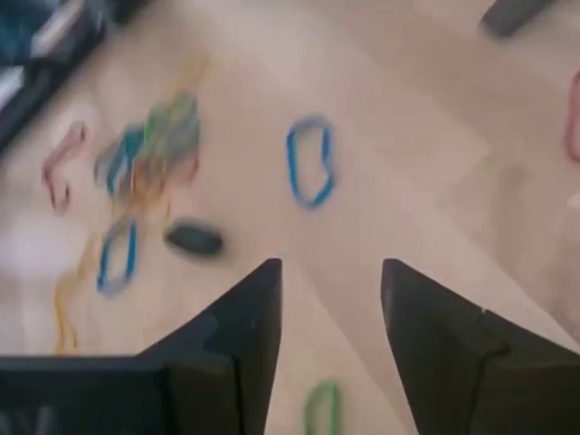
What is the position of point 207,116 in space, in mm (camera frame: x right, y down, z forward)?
(-78, -95, 369)

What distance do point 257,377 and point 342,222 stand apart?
197mm

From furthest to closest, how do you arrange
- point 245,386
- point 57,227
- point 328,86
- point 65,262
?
point 57,227
point 65,262
point 328,86
point 245,386

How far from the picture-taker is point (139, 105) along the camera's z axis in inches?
17.07

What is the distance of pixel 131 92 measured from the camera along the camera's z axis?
45.2 cm

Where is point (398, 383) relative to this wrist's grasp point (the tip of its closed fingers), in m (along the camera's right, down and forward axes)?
(0.047, 0.073, 0.105)

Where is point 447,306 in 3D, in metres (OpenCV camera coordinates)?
(0.031, 0.017, 0.076)

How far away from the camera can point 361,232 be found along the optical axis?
10.00 inches

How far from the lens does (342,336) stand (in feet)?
0.780

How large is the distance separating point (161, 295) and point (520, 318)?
0.257m

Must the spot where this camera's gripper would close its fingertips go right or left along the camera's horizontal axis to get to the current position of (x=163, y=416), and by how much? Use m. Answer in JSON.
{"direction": "left", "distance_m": 0.024}

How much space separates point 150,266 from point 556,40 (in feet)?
1.104

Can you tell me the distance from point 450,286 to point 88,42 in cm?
54.6

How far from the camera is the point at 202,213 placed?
331mm

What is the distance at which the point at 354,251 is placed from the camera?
0.827 ft

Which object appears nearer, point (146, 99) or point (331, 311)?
point (331, 311)

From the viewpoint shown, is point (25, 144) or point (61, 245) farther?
point (25, 144)

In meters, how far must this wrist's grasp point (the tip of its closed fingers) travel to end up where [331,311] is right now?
0.144

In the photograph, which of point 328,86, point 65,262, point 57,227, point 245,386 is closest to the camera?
point 245,386

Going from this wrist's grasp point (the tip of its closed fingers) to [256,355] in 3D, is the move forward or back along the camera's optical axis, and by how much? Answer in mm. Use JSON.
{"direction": "back", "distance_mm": 39}

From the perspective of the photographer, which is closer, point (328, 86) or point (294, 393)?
point (294, 393)

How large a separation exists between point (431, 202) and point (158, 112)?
29.8cm

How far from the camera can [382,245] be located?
244mm

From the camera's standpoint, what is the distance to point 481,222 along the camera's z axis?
219 mm

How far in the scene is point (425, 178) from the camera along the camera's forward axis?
9.61 inches

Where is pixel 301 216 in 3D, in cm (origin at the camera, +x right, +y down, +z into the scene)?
(0.8, 0.0, 28.1)

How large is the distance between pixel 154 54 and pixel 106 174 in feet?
0.497
